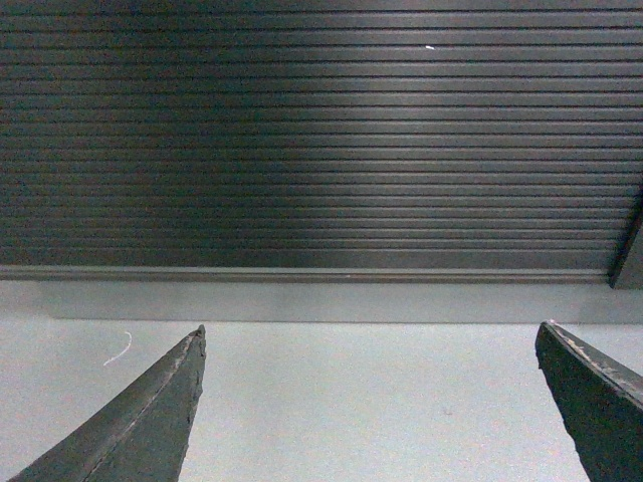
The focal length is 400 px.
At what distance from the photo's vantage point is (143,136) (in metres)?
0.682

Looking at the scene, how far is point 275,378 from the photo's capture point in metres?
0.775

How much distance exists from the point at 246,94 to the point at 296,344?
49.3cm

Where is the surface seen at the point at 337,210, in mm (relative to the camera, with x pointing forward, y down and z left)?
(745, -71, -12)

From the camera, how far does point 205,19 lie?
602mm

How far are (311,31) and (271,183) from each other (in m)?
0.251

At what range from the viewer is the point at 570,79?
0.631 meters

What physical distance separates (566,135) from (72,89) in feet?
2.670

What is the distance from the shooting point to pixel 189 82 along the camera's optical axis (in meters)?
0.642

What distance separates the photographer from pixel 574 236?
76.3cm

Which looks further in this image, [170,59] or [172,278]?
[172,278]

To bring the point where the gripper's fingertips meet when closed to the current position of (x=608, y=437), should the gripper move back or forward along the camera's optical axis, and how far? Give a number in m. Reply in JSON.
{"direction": "back", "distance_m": 0.025}

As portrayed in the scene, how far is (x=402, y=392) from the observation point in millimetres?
756

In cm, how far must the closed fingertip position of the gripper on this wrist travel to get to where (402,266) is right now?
71.5

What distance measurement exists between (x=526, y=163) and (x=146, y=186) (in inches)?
26.50

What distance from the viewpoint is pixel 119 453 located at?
0.217 feet

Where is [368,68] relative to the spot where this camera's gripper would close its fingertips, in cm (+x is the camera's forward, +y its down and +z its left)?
(52.9, -30.5, -5.0)

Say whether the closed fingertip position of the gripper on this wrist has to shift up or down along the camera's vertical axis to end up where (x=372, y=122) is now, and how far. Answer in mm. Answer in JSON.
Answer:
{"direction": "up", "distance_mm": 233}

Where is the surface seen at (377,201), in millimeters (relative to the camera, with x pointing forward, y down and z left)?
(737, -86, -85)

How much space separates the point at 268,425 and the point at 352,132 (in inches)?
20.78

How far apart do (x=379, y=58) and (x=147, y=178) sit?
44.7 cm

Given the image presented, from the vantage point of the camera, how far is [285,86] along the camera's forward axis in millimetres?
644

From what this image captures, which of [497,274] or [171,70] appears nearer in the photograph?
[171,70]

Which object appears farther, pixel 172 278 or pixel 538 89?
pixel 172 278

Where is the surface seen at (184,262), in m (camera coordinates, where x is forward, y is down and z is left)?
(0.796, 0.028, 0.288)
